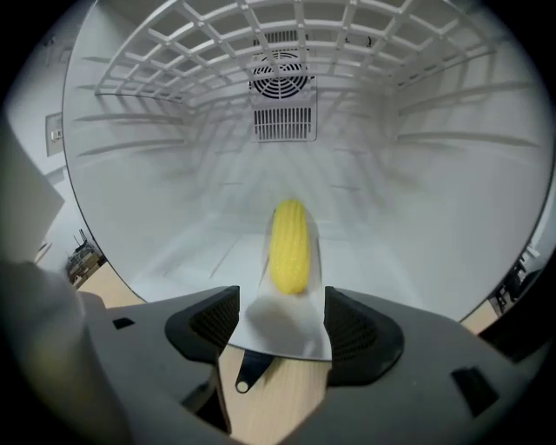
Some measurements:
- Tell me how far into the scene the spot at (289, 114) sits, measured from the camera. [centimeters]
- It's 16.3 centimeters away.
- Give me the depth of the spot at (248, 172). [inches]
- Maybe 8.6 inches.
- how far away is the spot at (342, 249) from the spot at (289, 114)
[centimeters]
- approx 22.2 centimeters
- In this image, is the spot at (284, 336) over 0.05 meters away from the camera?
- yes
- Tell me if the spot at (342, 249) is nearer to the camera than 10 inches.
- yes
